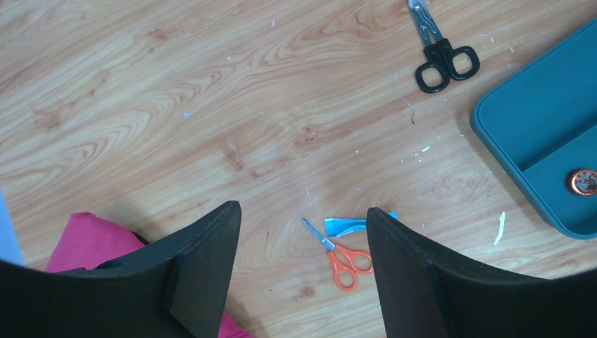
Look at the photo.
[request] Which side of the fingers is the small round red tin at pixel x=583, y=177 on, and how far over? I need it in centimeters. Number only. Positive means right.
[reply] 26.2
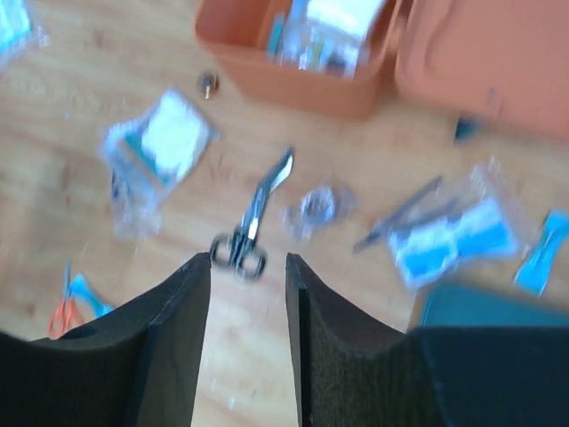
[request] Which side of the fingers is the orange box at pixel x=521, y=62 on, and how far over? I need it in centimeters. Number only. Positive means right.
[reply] 20.2
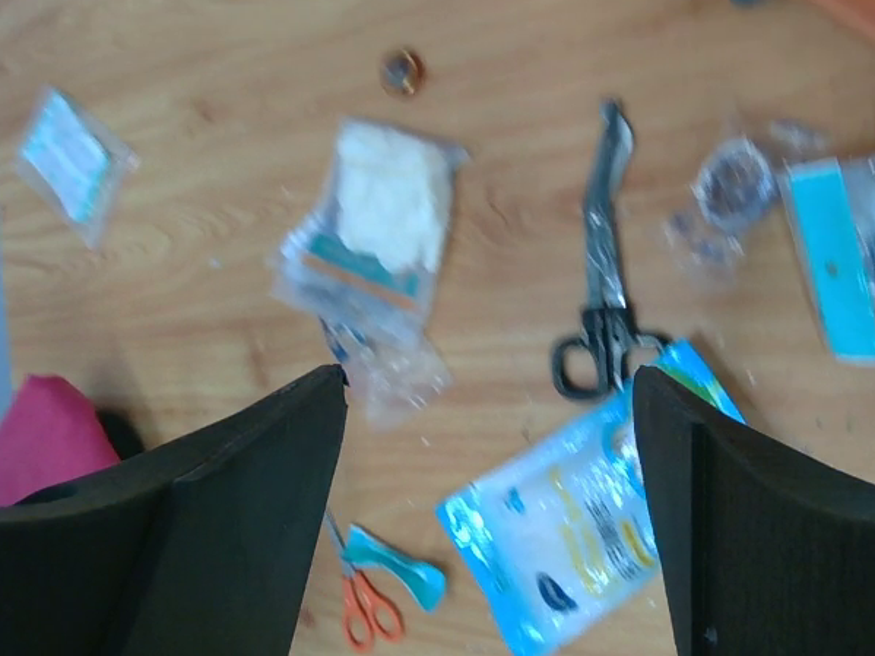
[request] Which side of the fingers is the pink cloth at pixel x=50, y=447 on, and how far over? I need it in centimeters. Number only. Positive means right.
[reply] -32.2
